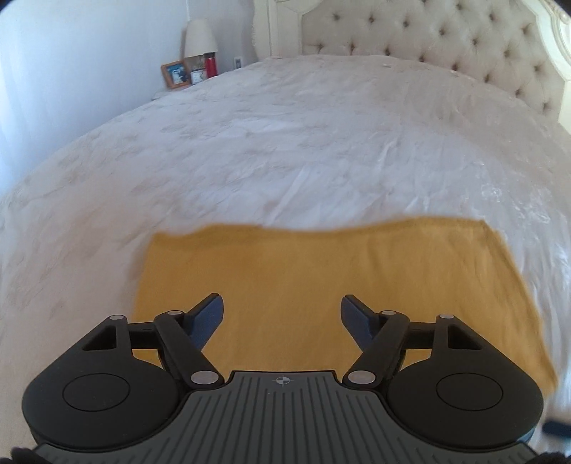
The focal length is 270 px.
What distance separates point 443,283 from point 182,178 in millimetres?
356

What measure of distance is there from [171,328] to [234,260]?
6.61 inches

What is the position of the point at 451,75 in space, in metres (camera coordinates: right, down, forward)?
(0.579, -0.558, 0.642)

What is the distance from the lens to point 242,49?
3.922 feet

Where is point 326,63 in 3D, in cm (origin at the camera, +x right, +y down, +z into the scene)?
(16.3, -65.1, 82.2)

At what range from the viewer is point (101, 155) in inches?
17.44

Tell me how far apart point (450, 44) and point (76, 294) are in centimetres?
129.8

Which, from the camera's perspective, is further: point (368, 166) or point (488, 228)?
point (368, 166)

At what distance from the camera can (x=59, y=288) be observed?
0.226 m

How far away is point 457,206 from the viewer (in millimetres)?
311

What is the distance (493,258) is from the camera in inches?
9.23

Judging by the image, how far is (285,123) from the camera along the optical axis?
0.499 metres

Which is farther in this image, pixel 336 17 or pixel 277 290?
pixel 336 17

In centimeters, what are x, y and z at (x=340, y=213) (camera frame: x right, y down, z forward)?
(6.6, -2.9, 29.9)

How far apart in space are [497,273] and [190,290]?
0.320 meters

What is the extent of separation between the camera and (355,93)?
2.129ft

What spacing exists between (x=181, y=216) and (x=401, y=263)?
0.821ft

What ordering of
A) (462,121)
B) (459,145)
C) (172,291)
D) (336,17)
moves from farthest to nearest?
(336,17) > (462,121) > (459,145) > (172,291)

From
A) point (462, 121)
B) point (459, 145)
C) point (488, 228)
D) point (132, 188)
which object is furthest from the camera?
point (462, 121)

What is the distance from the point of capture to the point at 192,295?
223mm

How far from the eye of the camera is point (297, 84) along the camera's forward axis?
0.720 meters

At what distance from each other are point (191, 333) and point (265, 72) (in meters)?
0.978

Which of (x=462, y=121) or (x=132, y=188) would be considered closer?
(x=132, y=188)
